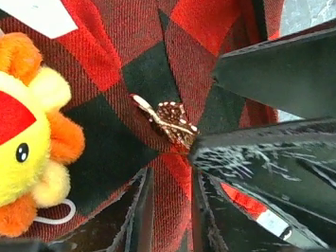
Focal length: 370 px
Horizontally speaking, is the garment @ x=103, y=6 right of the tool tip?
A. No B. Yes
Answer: A. No
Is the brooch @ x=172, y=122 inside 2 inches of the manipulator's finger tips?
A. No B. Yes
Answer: B. Yes
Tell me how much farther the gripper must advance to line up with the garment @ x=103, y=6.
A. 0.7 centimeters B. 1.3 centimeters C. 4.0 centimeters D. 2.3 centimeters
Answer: C. 4.0 centimeters
